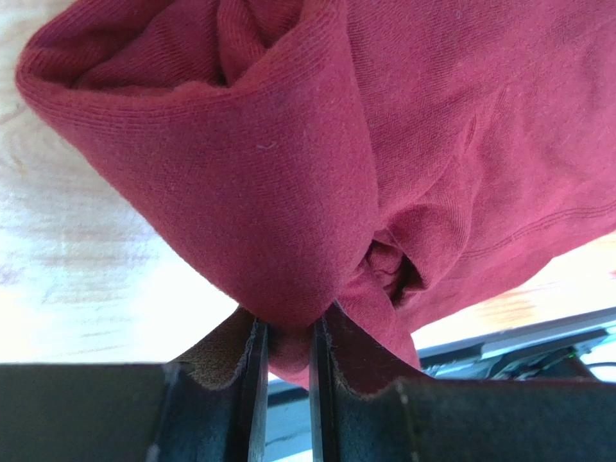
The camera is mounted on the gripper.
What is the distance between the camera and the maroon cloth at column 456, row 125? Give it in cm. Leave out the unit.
14

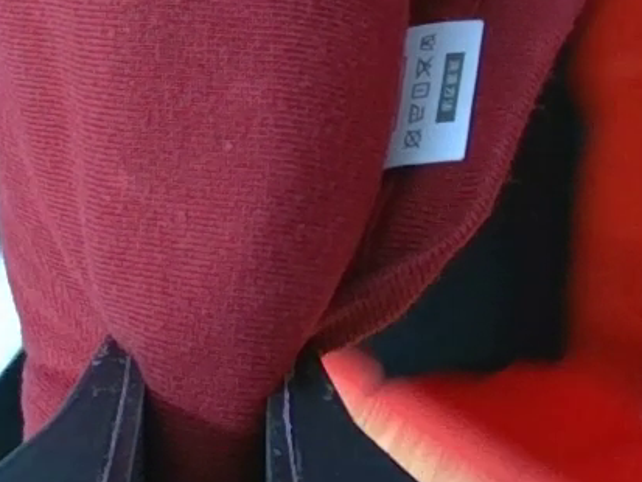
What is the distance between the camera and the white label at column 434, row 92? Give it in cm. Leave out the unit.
13

